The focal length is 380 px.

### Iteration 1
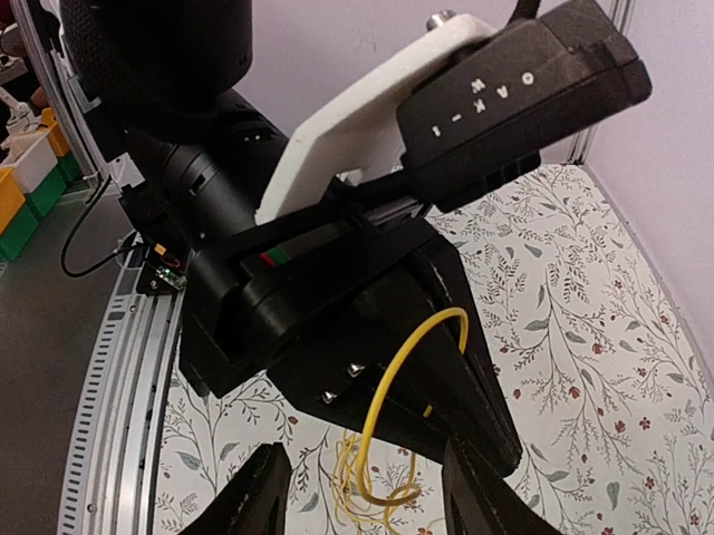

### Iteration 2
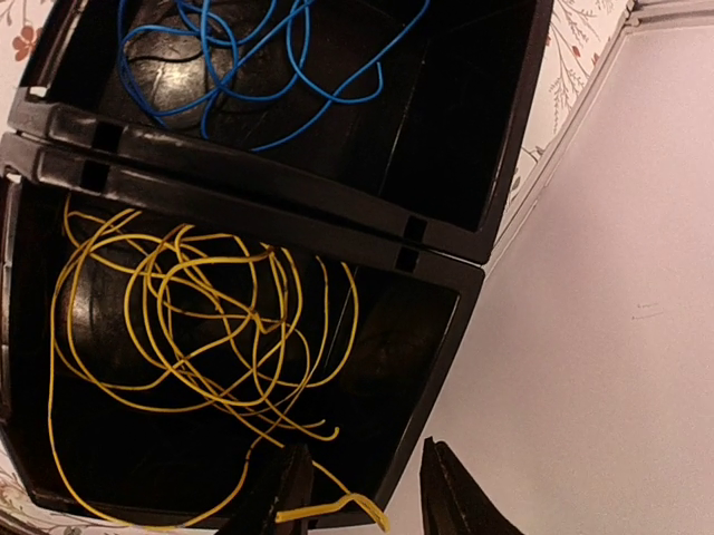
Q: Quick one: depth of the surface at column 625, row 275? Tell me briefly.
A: Close to 0.208m.
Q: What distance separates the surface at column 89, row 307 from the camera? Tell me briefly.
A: Looks like 0.144m.
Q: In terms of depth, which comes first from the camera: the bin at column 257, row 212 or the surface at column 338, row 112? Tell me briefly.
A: Looks like the bin at column 257, row 212.
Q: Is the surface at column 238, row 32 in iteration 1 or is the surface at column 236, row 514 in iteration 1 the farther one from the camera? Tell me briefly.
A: The surface at column 238, row 32 in iteration 1, it's more distant.
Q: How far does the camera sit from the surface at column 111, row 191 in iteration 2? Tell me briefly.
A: The depth is 0.076m.
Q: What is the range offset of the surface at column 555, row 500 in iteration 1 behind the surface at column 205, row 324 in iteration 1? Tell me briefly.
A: Close to 0.216m.
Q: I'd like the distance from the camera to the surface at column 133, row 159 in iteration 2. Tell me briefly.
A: That's 0.077m.
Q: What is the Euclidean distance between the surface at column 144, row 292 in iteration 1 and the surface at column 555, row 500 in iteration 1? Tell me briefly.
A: My estimate is 0.573m.
